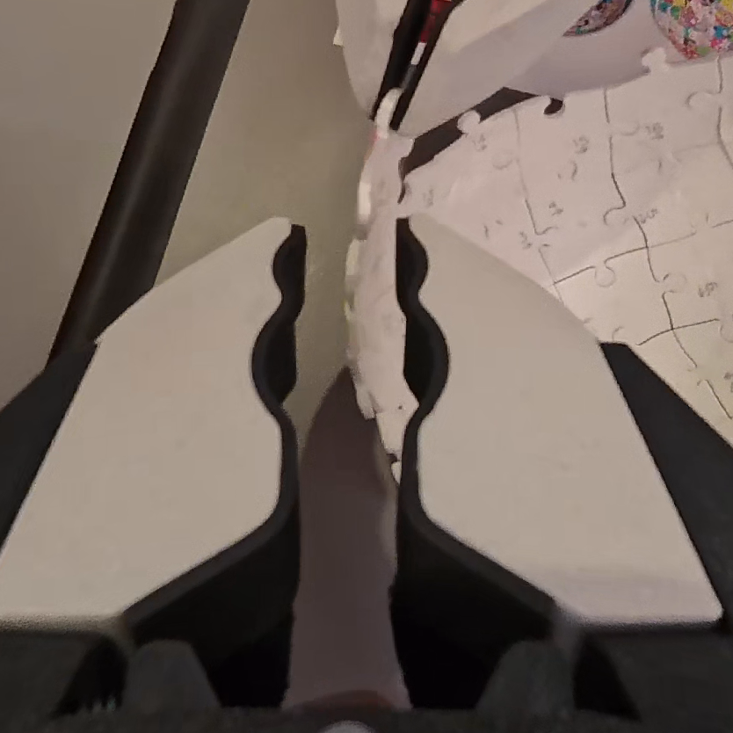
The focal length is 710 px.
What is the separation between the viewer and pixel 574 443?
81 millimetres

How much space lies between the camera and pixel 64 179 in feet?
0.710

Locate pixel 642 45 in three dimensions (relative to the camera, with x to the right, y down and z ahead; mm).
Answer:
(91, -107, 222)

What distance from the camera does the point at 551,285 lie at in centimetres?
19.9

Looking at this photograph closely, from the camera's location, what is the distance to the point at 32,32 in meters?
0.221

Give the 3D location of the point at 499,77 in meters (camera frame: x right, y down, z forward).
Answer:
(0.025, -0.054, 0.125)

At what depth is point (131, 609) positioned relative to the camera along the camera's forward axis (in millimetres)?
66

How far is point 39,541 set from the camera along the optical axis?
71 mm

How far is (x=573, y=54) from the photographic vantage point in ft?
0.730

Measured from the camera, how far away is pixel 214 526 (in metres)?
0.073

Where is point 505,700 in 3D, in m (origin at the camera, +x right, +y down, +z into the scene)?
(0.011, 0.026, 0.060)

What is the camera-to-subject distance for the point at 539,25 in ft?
0.384
